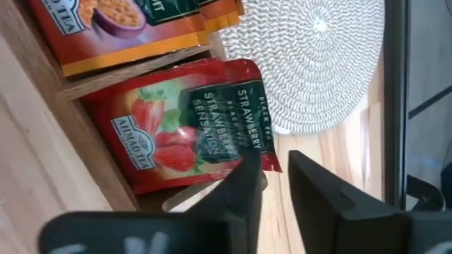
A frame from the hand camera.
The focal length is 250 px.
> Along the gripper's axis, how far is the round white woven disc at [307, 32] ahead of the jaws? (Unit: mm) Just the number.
126
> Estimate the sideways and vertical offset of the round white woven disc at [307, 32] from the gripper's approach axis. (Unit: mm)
right by 37; up by 46
